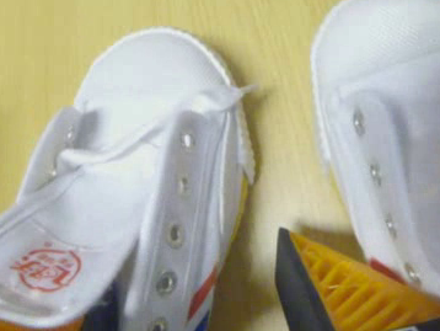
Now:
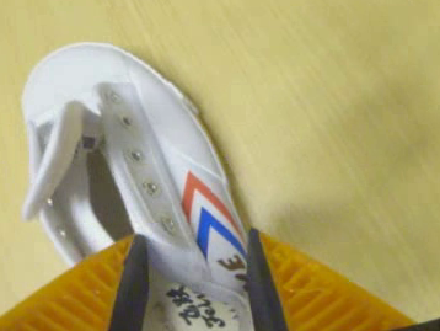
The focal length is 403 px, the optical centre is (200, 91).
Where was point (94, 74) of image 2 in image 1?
[430, 24]
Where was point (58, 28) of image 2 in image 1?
out of view
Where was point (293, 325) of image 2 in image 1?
on the gripper
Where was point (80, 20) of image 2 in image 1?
out of view
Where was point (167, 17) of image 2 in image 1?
out of view
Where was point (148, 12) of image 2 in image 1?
out of view
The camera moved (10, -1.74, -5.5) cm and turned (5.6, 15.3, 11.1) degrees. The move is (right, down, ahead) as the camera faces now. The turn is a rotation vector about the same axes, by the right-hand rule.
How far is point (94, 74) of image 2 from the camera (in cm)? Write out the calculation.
Same point in image 1: (430, 24)
Lens distortion: too large to triangulate
Depth ≈ 21.0 cm
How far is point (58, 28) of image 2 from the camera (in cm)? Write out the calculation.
Same point in image 1: out of view, so can't triangulate
Depth ≈ 28.5 cm
